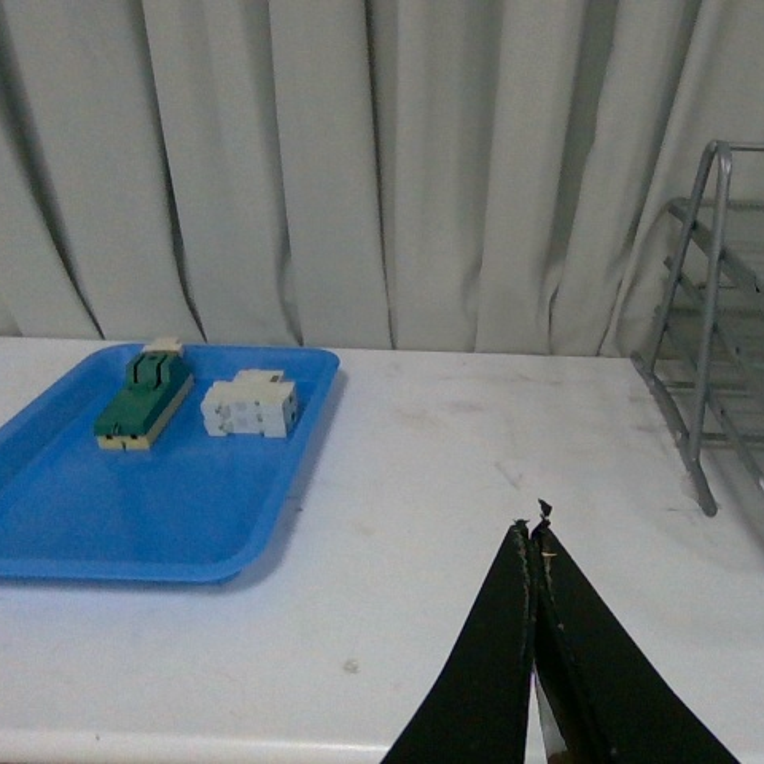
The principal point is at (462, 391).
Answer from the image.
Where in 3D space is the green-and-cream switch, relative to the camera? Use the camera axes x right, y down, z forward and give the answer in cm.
(-29.3, 0.8, 58.8)
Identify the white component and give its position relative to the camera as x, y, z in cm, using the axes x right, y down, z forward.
(-19.1, 1.4, 57.7)
